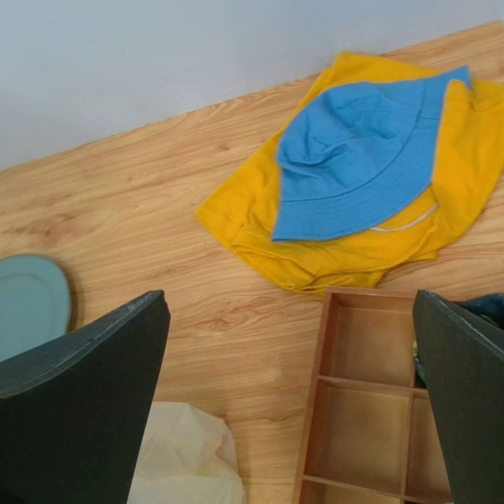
The bag handle at (183, 457) sits eleven inches from the gripper's fingertips.
